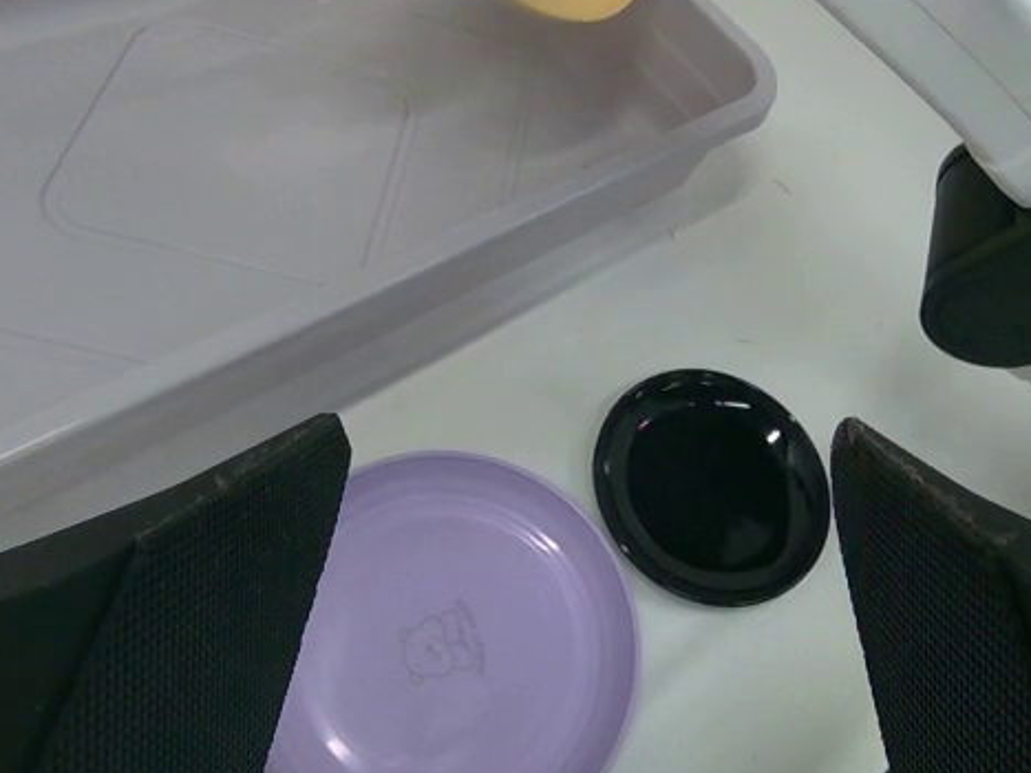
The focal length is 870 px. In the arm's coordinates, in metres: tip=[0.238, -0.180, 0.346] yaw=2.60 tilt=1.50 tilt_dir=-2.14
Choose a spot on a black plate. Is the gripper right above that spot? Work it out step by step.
Black plate: pixel (709, 478)
Where the gripper would land: (418, 754)
Offset right in the image ≈ 0.152 m
Offset up in the image ≈ 0.159 m
Image right, in the arm's axes = (cos(yaw), sin(yaw)) = (cos(2.60), sin(2.60)) = (-0.857, 0.516)
Image up, in the arm's axes = (-sin(yaw), cos(yaw)) = (-0.516, -0.857)
Move = offset right * image right + offset up * image up = 0.152 * (-0.857, 0.516) + 0.159 * (-0.516, -0.857) = (-0.212, -0.058) m
Target = tip + move = (0.238, -0.180) + (-0.212, -0.058) = (0.026, -0.238) m
Distance to move = sqrt((-0.212)^2 + (-0.058)^2) = 0.220 m
Lined up (within 0.02 m)? 0.220 >= 0.02, so no
